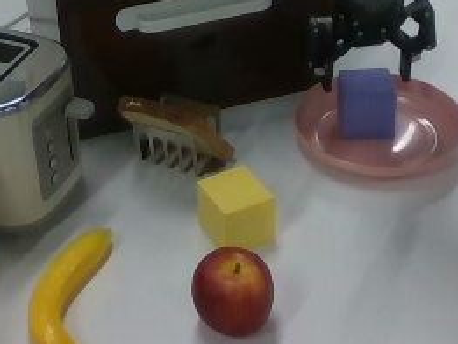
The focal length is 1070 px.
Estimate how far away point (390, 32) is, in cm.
119.6
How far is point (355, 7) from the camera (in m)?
1.160
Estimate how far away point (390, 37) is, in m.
1.204
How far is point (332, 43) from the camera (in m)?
1.226
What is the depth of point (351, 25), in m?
1.197
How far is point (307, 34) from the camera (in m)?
1.219
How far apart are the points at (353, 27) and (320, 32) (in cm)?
3.8
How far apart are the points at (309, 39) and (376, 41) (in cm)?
7.8
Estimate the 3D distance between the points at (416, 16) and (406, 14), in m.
0.016
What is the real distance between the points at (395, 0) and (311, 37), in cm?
10.2
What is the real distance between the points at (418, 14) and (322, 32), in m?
0.110
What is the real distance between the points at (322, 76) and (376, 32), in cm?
8.3
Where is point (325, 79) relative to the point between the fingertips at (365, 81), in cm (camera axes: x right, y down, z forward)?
-5.1, -0.2, -1.4
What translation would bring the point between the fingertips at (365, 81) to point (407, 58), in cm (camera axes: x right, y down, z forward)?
4.0, -2.7, -3.2
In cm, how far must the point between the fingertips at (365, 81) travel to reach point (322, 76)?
5.9
